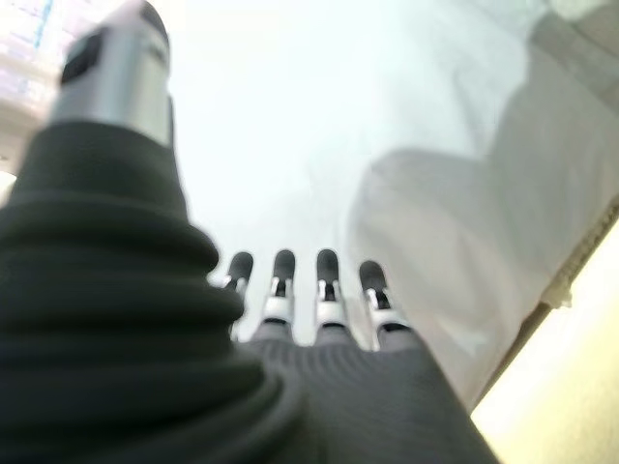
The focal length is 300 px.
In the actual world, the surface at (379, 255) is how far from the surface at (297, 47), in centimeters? 31.1
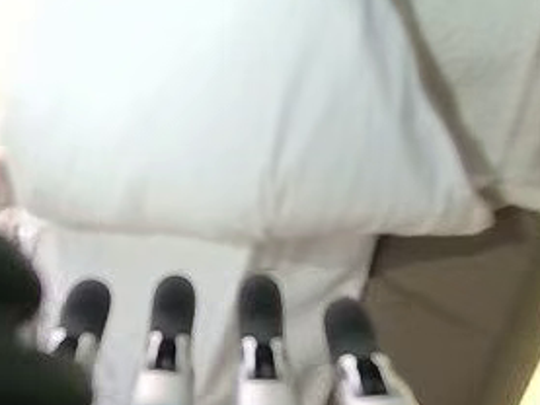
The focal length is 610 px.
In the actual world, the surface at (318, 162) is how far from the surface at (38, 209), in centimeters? 64.0
